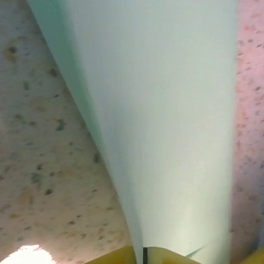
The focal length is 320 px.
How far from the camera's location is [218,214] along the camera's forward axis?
0.487 feet

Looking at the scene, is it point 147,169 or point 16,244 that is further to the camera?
point 147,169

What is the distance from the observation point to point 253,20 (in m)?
0.14

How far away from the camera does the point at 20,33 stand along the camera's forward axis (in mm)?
91

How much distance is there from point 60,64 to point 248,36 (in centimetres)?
8.7

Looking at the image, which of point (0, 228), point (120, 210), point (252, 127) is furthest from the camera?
point (252, 127)

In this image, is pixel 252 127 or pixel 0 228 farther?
pixel 252 127

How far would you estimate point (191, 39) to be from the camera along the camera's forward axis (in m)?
0.12

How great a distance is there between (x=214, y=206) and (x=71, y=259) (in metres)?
0.07

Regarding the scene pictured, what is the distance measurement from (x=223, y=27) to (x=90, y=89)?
6.4cm

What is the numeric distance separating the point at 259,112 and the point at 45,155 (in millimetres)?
105

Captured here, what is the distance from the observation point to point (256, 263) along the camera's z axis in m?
0.15

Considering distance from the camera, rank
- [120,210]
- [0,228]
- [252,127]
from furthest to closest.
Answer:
[252,127] → [120,210] → [0,228]

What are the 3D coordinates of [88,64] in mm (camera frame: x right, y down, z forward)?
(-13, -21, 102)

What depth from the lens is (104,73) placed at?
10.6 cm

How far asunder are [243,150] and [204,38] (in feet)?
0.19

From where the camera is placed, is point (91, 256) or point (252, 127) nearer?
point (91, 256)

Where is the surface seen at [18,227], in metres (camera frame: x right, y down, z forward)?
(-0.035, 0.030, 0.099)

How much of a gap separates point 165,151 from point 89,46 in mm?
49

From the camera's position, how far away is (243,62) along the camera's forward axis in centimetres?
14.2

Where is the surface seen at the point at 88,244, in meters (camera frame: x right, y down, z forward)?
(-0.016, 0.040, 0.113)

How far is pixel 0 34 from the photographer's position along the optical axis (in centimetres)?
8.8

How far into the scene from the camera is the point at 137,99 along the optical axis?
0.11 m
